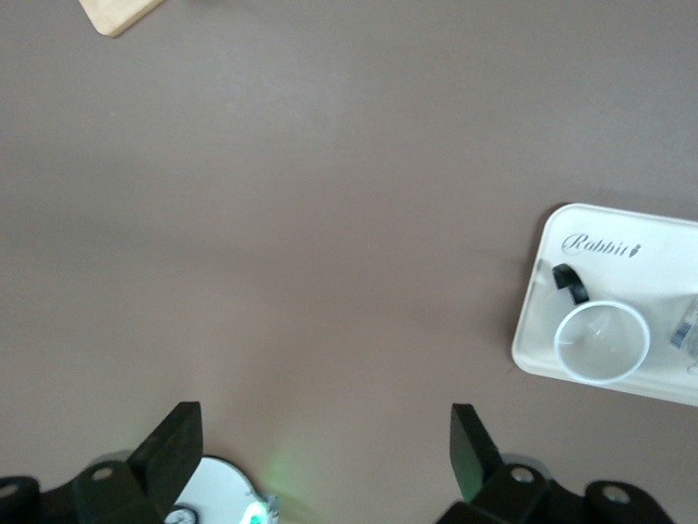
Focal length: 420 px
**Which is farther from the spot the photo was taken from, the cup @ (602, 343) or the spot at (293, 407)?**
That would be the spot at (293, 407).

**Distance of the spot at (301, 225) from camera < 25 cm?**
Nope

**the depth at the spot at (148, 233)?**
Looks like 58.5 cm.

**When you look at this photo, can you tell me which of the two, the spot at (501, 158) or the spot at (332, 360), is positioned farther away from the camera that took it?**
The spot at (332, 360) lies farther out.

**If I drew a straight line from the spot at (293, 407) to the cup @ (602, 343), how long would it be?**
Roughly 42.5 cm in a straight line.

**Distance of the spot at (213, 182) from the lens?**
Depth: 55.4 cm.

